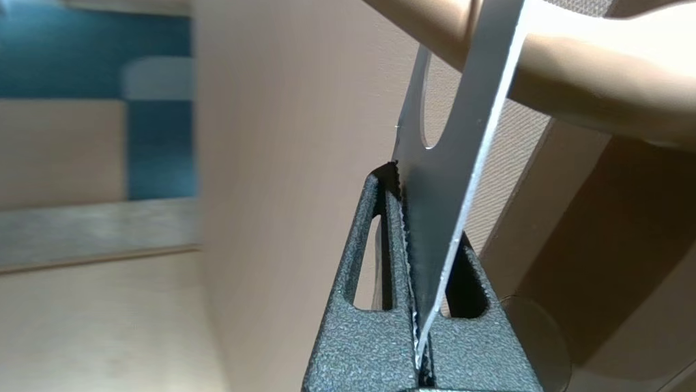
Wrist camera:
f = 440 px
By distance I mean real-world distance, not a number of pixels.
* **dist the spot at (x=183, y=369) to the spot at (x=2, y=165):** 96 centimetres.
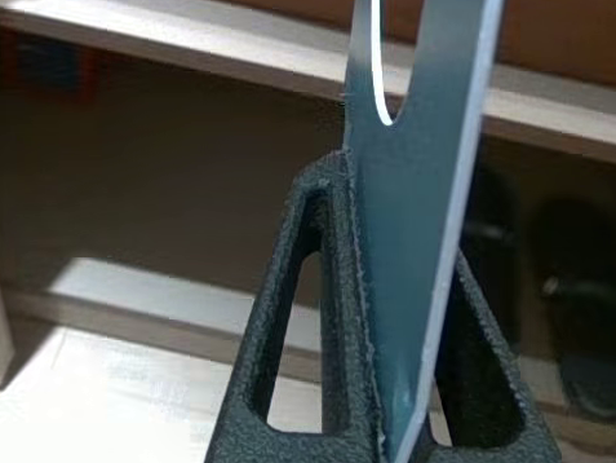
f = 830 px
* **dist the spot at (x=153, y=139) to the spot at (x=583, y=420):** 57 centimetres.
